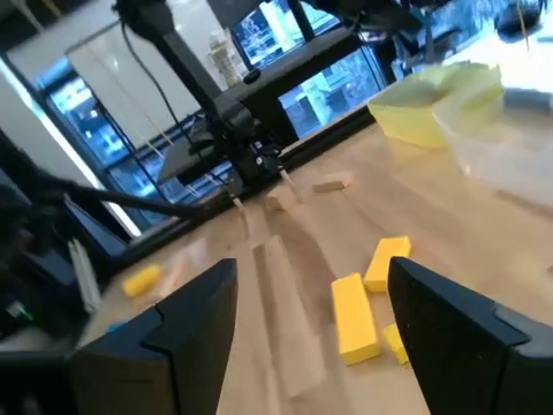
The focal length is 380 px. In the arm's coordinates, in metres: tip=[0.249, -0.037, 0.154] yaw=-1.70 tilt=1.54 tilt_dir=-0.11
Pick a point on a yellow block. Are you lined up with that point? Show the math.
Yellow block: at (353, 312)
Where the gripper would land, going straight down: below the image
Gap right in the image ≈ -0.030 m
Gap up in the image ≈ 0.168 m
Image right, in the arm's axes = (cos(yaw), sin(yaw)) = (cos(-1.70), sin(-1.70)) = (-0.129, -0.992)
Image up, in the arm's axes = (-sin(yaw), cos(yaw)) = (0.992, -0.129)
Move = gap right × image right + gap up × image up = -0.030 × (-0.129, -0.992) + 0.168 × (0.992, -0.129) = (0.171, 0.008) m
Goal = tip + move = (0.249, -0.037) + (0.171, 0.008) = (0.420, -0.029) m
Distance to move = √(0.171² + 0.008²) = 0.171 m
Lined up (within 0.02 m)? 0.171 ≥ 0.02, so no
